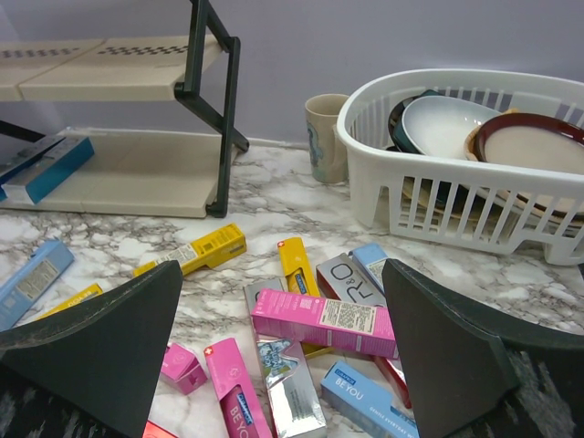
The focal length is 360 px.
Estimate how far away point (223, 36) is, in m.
0.598
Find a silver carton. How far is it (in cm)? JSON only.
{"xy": [297, 411], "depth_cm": 33.5}
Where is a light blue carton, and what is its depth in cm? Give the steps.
Pixel: (51, 259)
Endpoints: (16, 272), (40, 295)
Apparent span = √((40 − 16)² + (295 − 272)²) = 33 px
Actual span ≈ 4.4 cm
Depth = focal length × actual span / apparent span = 360 × 4.4 / 33 = 48.0 cm
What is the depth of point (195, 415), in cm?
37.5
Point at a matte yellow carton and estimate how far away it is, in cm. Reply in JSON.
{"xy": [222, 245], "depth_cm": 51.7}
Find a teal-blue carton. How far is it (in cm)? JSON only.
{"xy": [353, 394], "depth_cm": 34.6}
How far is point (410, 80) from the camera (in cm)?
64.4
